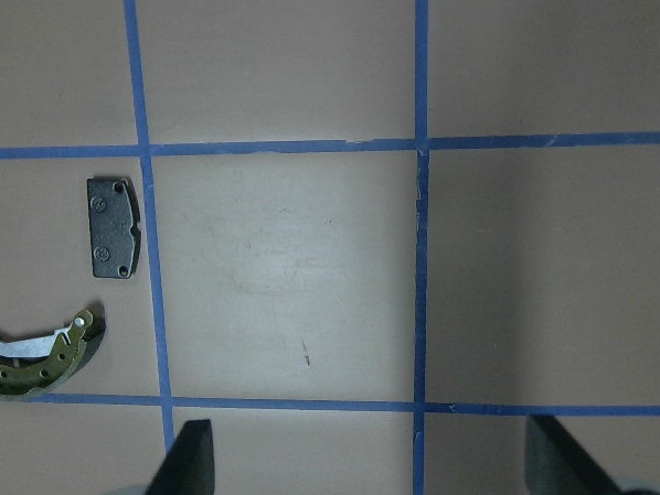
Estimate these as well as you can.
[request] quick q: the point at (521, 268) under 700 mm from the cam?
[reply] yes
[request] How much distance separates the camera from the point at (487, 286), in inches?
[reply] 17.6 in
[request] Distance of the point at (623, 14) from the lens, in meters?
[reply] 0.394 m
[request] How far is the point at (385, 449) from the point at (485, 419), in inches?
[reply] 3.8 in
